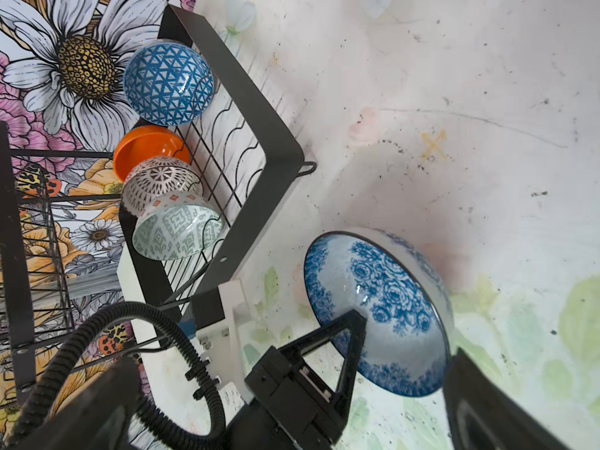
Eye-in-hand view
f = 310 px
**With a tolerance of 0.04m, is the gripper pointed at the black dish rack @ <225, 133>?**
No.

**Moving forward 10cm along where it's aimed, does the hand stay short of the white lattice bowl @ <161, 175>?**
Yes.

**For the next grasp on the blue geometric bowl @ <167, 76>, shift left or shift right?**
Left.

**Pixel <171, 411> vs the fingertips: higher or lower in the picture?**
Lower.

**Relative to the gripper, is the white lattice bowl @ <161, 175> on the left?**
Yes.

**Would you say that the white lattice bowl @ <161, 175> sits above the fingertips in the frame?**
Yes.

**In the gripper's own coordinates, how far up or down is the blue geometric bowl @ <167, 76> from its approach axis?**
Up 3.8cm.

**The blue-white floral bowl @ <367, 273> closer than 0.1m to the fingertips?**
No.

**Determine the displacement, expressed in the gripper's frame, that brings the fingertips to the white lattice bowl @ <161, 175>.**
Left 17.0cm, down 7.8cm, forward 32.9cm.

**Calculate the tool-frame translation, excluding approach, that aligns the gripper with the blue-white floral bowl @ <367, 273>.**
Right 6.9cm, down 8.6cm.

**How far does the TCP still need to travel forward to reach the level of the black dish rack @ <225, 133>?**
34.8cm.

